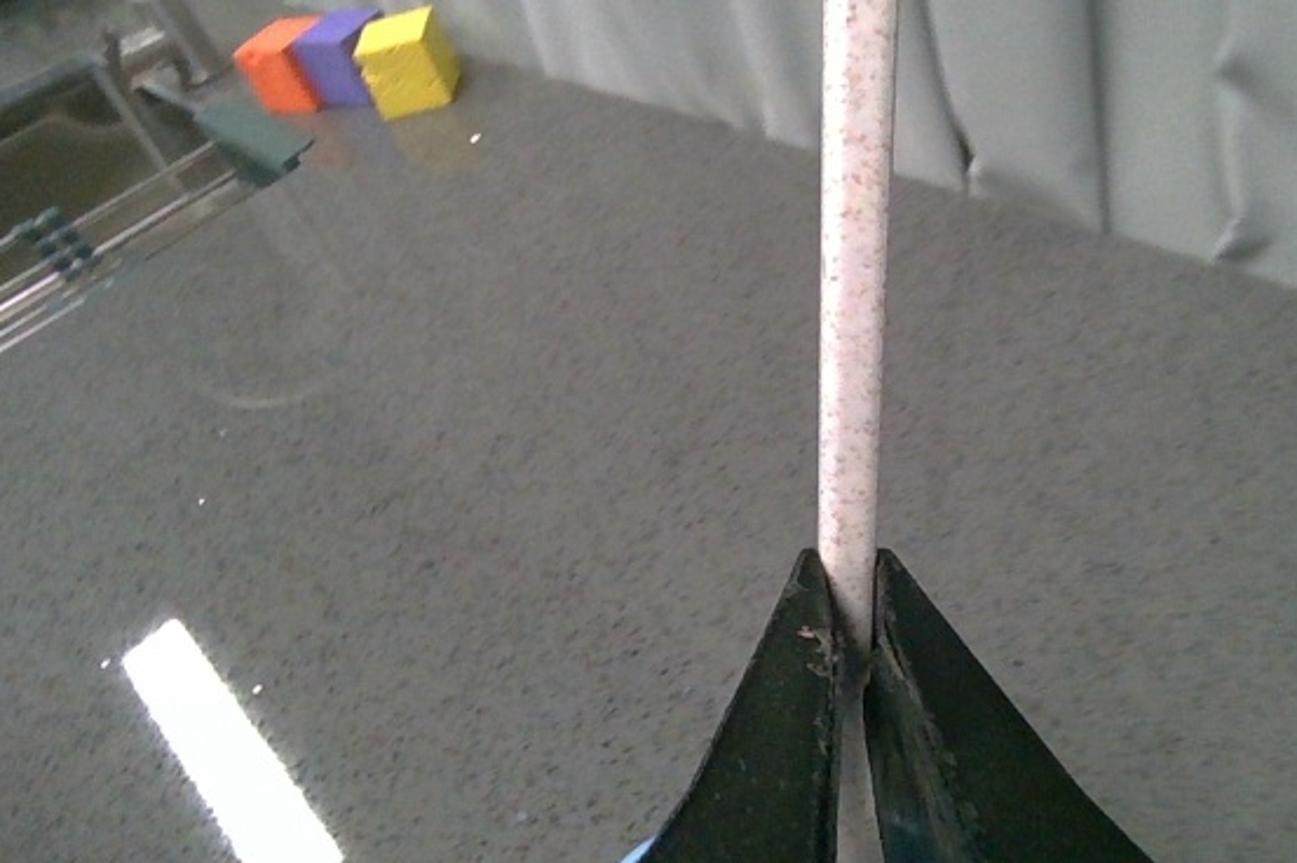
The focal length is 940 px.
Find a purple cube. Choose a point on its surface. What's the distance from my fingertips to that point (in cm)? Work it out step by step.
Where the fingertips would meet: at (817, 577), depth ≈ 10.0 cm
Purple cube: at (324, 50), depth ≈ 77.5 cm
Ahead = object depth - fingertip depth = 77.5 - 10.0 = 67.5 cm
Right of the fingertips ≈ -35.9 cm
Down from the fingertips ≈ -28.8 cm
Distance = √(ahead² + right² + down²) = √(67.5² + (-35.9)² + (-28.8)²) = 81.7 cm
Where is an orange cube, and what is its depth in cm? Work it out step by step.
Position in the image: (266, 62)
Edges: (276, 22), (278, 111)
Size in the image = √((278 - 276)² + (111 - 22)²) = 89 px
Physical size ≈ 7.8 cm
Depth = focal length · physical size / size in the image = 940 · 7.8 / 89 = 82.4 cm
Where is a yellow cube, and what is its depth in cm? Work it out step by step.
Position in the image: (406, 62)
Edges: (387, 17), (428, 109)
Size in the image = √((428 - 387)² + (109 - 17)²) = 101 px
Physical size ≈ 8.1 cm
Depth = focal length · physical size / size in the image = 940 · 8.1 / 101 = 75.4 cm
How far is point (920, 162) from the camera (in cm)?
54.8
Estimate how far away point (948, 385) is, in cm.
43.8
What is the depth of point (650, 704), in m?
0.35
